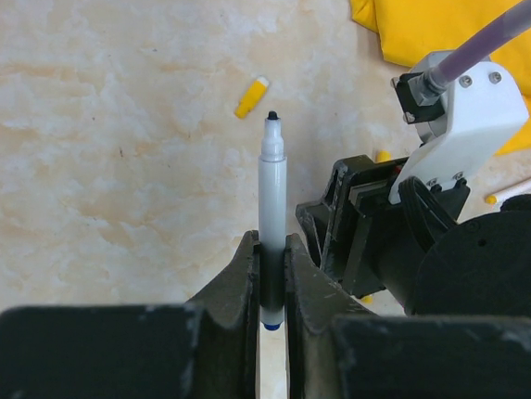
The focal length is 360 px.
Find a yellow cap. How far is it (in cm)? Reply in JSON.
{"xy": [257, 89], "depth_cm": 31.2}
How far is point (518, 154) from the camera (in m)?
0.395
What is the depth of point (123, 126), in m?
0.292
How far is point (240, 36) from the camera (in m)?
0.324
